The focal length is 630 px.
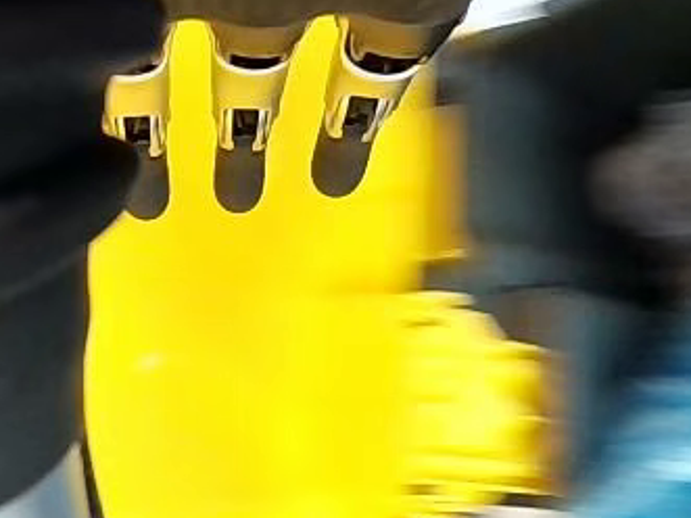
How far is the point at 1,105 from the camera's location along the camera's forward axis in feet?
0.142

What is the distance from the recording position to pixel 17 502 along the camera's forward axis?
0.191 feet

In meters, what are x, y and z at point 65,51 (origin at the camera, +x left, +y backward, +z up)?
(0.022, -0.046, 0.016)

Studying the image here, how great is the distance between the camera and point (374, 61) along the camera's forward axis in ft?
0.426

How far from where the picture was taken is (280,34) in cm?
10.9

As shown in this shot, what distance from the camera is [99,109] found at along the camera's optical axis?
5.4cm

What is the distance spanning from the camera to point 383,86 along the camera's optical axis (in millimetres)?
136

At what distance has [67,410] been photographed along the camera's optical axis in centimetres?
6.2

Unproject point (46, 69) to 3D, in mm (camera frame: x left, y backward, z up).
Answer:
(23, -45, 15)

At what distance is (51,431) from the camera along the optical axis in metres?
0.060

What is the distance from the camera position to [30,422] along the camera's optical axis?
0.057 metres

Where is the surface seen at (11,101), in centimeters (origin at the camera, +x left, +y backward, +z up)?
(2.5, -4.4, 1.2)
